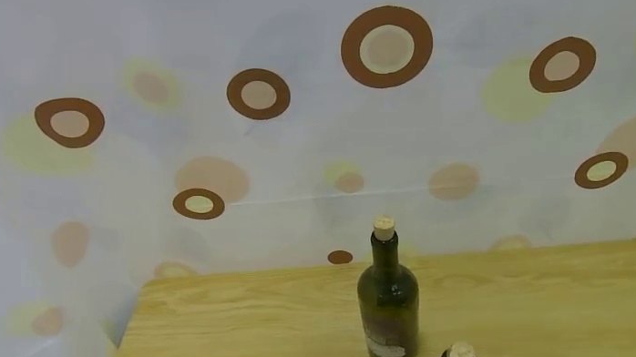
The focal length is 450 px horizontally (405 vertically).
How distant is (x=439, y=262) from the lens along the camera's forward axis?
2.503 feet

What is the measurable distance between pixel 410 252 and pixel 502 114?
1.062ft

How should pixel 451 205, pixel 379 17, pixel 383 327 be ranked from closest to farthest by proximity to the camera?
pixel 379 17, pixel 383 327, pixel 451 205

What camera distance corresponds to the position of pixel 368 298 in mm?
527

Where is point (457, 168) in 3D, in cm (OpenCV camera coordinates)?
(19.8, -1.5, 62.8)

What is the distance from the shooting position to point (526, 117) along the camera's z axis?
567 mm

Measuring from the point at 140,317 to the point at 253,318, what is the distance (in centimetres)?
19.5

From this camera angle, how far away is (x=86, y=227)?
0.658 meters

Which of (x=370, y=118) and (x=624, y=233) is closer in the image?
(x=370, y=118)

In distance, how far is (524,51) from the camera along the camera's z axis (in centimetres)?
50.3

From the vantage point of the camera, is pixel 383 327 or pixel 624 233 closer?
pixel 383 327

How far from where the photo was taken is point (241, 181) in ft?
2.148

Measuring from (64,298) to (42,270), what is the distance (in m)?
0.053

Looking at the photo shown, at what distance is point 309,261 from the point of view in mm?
782

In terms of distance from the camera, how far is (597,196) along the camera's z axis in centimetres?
66.1

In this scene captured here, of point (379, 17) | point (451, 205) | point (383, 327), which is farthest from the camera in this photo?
point (451, 205)

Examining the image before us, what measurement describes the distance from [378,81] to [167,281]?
0.546 metres

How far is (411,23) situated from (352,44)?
0.066 metres

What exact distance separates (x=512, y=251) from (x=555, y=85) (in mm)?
339

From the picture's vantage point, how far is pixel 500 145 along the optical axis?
1.970ft

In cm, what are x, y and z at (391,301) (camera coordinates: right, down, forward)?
(8.6, 16.0, 51.4)

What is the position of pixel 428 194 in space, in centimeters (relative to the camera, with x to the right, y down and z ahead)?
(16.5, 2.6, 66.3)

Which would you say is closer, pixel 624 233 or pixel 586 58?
pixel 586 58
